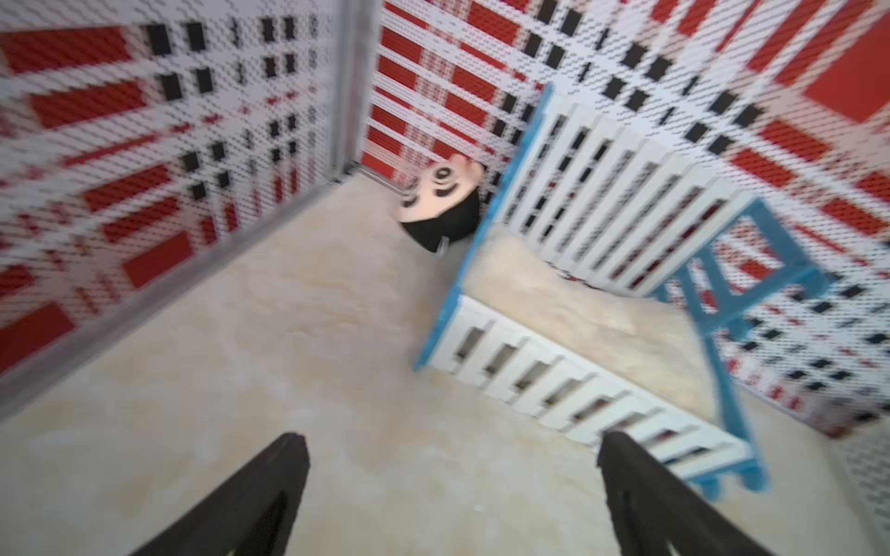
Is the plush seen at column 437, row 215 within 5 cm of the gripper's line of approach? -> yep
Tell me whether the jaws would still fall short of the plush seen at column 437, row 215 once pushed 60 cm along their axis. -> nope
